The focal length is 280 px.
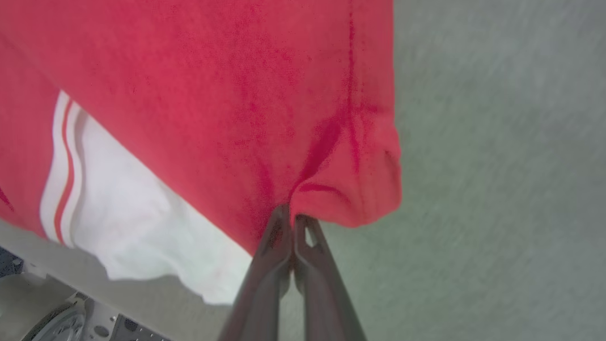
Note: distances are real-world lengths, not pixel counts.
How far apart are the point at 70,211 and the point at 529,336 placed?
26.2cm

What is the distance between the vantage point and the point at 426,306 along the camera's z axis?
15.9 centimetres

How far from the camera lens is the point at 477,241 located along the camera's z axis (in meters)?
0.144

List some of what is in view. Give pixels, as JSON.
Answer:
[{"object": "garment", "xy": [207, 71]}]

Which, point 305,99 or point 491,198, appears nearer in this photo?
point 305,99

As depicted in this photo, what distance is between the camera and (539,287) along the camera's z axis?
0.497 ft

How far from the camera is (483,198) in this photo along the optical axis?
0.449ft

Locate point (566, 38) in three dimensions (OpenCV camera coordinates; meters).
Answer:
(0.111, -0.055, 0.119)

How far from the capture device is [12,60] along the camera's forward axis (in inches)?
4.84

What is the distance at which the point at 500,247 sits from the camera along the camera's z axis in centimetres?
14.4

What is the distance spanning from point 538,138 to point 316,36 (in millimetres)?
109

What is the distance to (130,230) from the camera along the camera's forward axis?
135 mm

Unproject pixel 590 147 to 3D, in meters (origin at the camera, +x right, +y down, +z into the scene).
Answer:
(0.130, -0.011, 0.130)

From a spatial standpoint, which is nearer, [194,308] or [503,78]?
[503,78]

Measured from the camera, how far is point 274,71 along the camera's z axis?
0.108 m

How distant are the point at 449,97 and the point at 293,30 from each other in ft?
0.241

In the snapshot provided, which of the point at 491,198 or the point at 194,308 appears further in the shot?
the point at 194,308

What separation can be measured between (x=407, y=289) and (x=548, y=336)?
0.291ft
